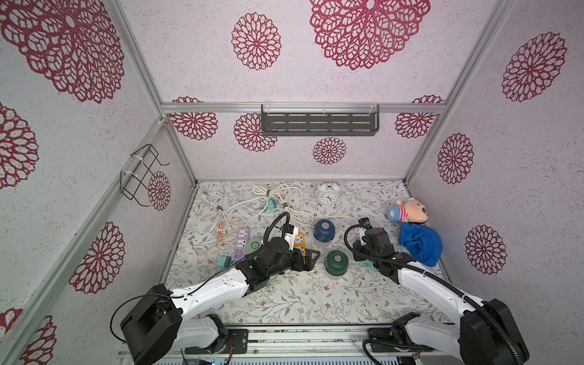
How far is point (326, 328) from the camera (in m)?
0.788
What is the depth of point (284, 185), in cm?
116.8
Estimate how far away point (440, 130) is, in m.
1.012
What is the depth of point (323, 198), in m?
1.092
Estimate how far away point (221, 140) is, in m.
1.084
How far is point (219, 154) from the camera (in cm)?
114.8
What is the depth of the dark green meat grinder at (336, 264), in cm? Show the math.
Edge pixels: (324, 264), (348, 264)
Real size ≈ 8.7 cm
Size in the image = 348 - 324 = 24 px
Focal length ≈ 230 px
Depth = focal length * real size / size in the image = 230 * 8.7 / 24 = 83.4 cm
